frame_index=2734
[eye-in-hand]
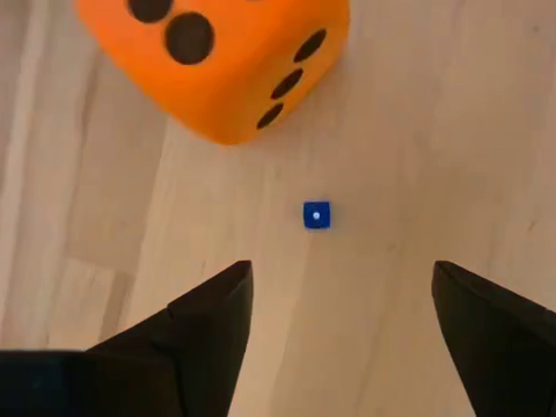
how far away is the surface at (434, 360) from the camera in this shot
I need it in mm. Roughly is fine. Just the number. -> 202
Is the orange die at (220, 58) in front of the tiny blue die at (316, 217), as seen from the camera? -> Yes.
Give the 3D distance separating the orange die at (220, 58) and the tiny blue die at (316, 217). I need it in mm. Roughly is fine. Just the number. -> 103
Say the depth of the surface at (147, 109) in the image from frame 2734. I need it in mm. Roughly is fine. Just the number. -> 219
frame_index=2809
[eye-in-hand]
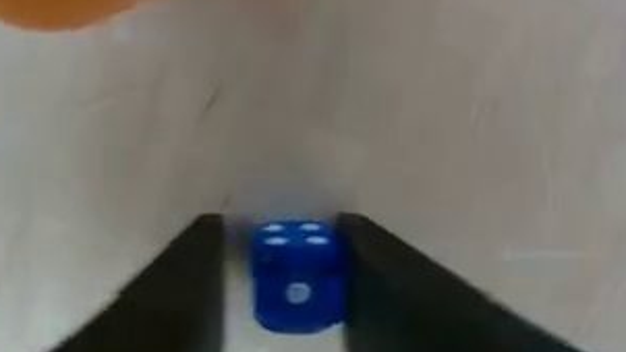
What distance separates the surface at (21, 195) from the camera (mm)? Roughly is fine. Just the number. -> 103
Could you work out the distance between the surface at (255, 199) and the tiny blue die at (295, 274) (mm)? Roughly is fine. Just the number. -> 16
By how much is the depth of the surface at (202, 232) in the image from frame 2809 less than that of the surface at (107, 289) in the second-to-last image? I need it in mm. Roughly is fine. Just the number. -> 133
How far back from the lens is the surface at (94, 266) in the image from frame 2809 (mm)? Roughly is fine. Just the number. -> 109
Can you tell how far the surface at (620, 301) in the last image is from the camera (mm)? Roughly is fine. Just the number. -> 128
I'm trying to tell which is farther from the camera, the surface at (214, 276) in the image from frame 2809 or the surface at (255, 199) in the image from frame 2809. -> surface at (255, 199) in the image from frame 2809
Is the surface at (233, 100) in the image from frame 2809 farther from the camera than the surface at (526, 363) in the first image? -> Yes.
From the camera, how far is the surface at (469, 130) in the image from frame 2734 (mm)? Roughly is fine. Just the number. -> 192
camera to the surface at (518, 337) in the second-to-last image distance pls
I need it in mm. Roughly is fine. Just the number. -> 65
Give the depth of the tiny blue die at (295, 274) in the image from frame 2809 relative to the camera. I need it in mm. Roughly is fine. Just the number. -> 101
